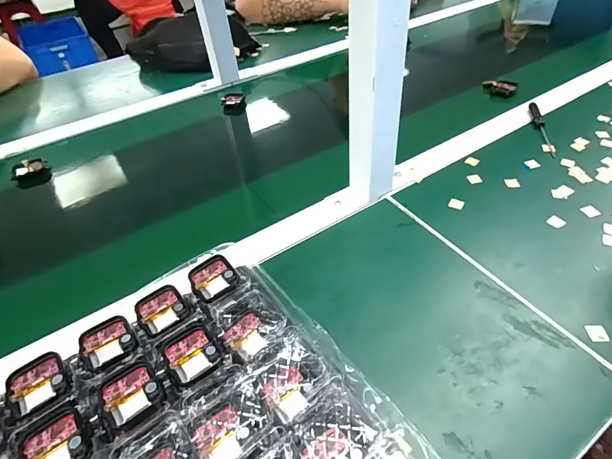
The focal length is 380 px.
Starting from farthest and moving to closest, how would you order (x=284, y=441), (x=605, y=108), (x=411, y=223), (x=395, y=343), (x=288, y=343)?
1. (x=605, y=108)
2. (x=411, y=223)
3. (x=395, y=343)
4. (x=288, y=343)
5. (x=284, y=441)

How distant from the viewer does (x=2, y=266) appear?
97.4 cm

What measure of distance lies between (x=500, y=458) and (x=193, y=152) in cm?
75.7

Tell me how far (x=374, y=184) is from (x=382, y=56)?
147 mm

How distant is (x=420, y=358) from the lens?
1.061ft

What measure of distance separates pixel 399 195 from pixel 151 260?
2.007ft

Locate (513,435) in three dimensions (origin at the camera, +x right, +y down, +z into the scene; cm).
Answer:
(15.5, 15.3, 27.3)

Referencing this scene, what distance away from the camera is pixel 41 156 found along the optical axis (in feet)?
1.981

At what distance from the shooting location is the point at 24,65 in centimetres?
84.4

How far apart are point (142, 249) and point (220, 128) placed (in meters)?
0.314

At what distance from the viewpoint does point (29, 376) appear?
0.291m

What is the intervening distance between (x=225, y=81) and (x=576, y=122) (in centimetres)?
60.3

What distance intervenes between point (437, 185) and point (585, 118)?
0.285m

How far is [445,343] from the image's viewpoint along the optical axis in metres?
0.330

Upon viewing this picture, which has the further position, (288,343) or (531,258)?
(531,258)

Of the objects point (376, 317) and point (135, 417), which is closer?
point (135, 417)

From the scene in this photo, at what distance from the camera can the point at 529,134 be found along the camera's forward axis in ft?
1.773

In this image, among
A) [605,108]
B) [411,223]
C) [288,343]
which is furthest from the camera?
[605,108]

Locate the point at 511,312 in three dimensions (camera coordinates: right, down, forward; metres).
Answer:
(0.191, 0.078, 0.342)

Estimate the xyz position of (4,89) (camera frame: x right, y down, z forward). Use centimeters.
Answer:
(-63.6, -29.5, 83.0)

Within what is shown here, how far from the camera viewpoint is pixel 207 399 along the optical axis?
26.9cm

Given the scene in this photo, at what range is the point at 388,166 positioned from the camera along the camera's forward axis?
445mm

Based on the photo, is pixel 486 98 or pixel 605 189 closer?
pixel 605 189
